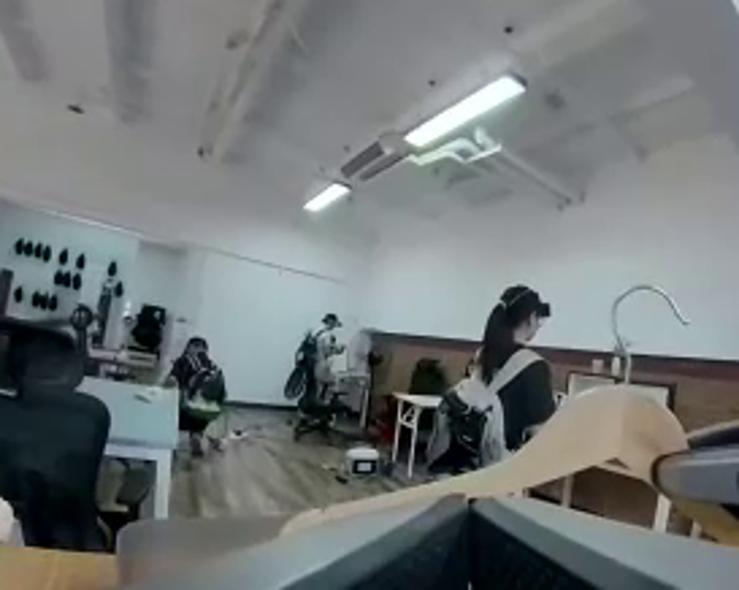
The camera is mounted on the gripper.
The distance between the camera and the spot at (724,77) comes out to 2.7 feet.
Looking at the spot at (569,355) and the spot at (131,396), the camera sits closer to the spot at (131,396).
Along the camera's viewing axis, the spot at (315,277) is 19.1 feet out.
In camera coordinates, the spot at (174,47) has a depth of 11.4 feet.
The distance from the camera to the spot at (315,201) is 16.0 feet.
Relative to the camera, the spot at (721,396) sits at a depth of 6.6 feet.
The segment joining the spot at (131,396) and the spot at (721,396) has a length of 11.6 feet.
